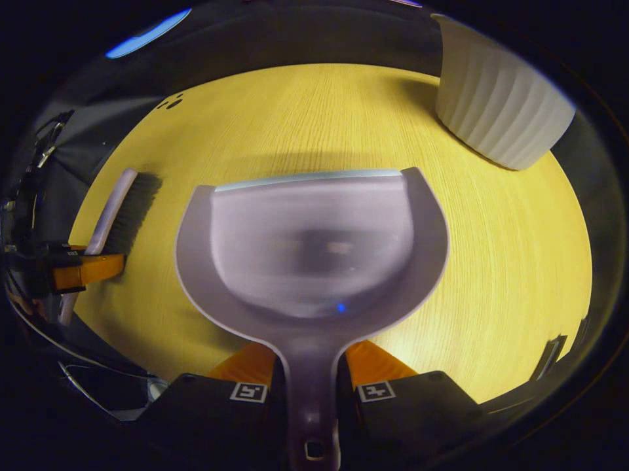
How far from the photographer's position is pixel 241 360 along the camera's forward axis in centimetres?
9.0

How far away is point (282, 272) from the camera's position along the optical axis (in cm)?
15.4

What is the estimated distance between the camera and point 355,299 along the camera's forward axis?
5.55 inches

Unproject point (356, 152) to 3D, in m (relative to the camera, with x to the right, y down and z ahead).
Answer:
(0.043, -0.097, 0.197)

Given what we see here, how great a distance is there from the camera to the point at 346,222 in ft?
0.528

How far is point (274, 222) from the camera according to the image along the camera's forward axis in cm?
16.6

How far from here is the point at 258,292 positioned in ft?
0.482

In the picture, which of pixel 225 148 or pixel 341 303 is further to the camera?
pixel 225 148

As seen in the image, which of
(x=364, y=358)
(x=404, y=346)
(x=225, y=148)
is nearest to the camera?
(x=364, y=358)

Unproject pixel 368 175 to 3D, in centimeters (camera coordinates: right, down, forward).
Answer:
(4.3, -5.4, 15.9)

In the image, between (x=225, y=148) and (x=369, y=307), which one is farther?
(x=225, y=148)

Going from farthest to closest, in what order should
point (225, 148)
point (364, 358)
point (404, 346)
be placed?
point (225, 148) > point (404, 346) > point (364, 358)

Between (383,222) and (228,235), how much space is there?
125mm

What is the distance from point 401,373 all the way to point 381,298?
0.223 feet

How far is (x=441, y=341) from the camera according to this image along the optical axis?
0.127m

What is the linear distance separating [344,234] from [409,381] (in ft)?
0.398

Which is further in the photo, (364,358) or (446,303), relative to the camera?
(446,303)

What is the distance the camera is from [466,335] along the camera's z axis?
4.94 inches

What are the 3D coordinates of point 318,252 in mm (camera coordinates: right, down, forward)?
(3, 15, 157)

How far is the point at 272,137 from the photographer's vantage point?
21.3 centimetres

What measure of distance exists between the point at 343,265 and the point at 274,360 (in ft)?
0.292

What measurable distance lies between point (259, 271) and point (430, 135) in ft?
0.808

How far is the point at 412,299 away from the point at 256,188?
0.153 meters
